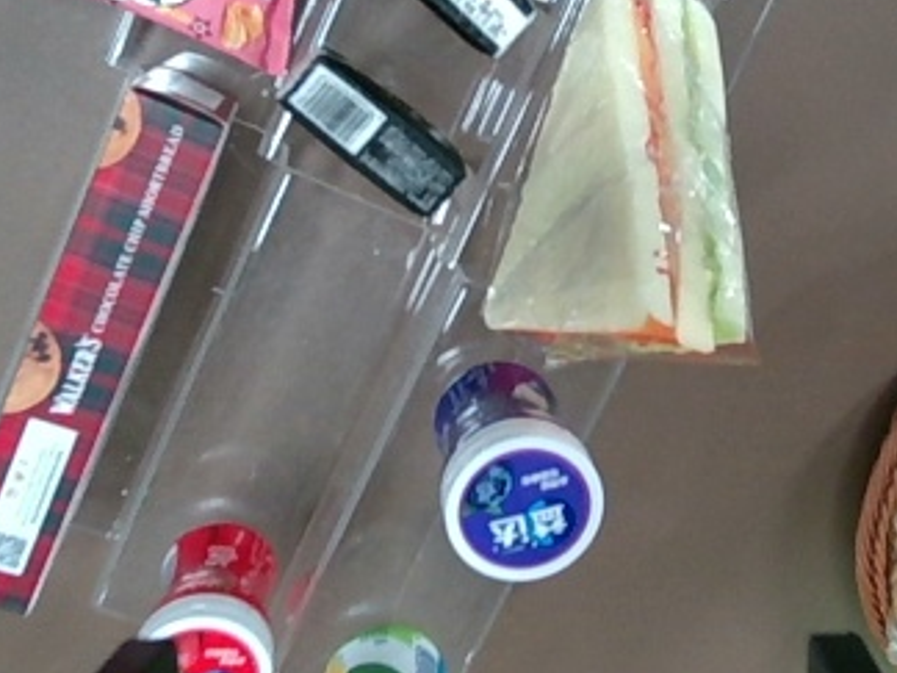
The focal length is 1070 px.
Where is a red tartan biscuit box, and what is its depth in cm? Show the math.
Pixel: (156, 167)
Edge pixels: (36, 321), (133, 361)
Span in the image = √((133 − 36)² + (361 − 321)²) = 105 px
Actual span ≈ 4.1 cm
Depth = focal length × actual span ÷ span in the image = 1070 × 4.1 ÷ 105 = 41.8 cm
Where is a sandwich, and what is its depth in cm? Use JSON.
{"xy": [624, 247], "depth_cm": 33.4}
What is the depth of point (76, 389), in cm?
44.5
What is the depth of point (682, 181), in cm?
35.3
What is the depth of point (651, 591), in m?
0.650
